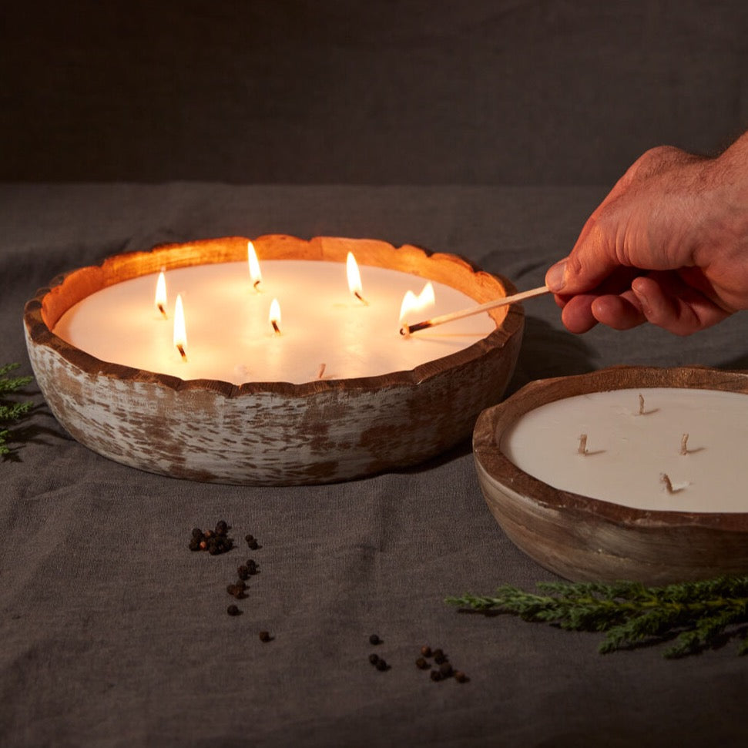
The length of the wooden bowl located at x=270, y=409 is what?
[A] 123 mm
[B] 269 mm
B
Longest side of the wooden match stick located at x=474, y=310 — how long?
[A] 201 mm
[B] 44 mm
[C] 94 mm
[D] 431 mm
C
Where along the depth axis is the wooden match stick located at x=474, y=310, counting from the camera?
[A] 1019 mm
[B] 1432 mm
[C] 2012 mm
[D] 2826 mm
A
